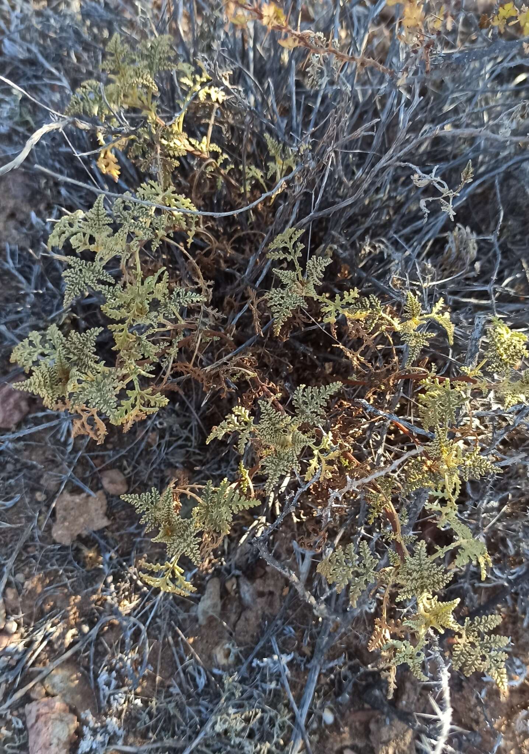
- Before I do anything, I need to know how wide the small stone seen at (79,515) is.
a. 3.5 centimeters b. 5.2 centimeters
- a
